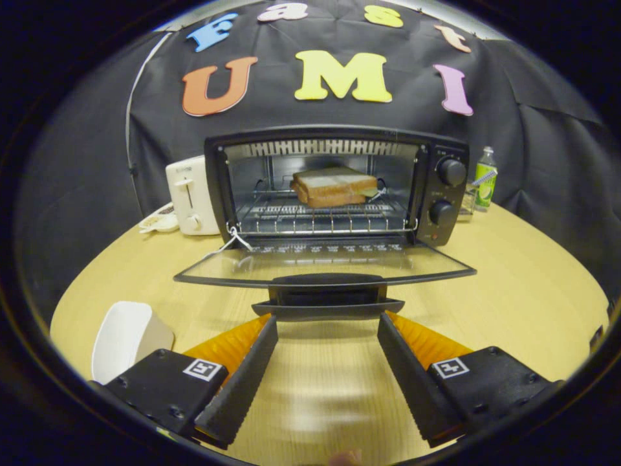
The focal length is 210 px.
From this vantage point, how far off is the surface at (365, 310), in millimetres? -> Around 145 mm
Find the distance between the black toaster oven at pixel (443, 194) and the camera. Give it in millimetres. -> Around 257 mm
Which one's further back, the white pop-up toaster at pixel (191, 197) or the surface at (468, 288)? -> The white pop-up toaster at pixel (191, 197)
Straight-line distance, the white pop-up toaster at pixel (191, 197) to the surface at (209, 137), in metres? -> Around 0.188 m
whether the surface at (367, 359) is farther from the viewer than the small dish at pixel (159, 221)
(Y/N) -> N
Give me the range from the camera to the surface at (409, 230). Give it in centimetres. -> Around 29.3 cm
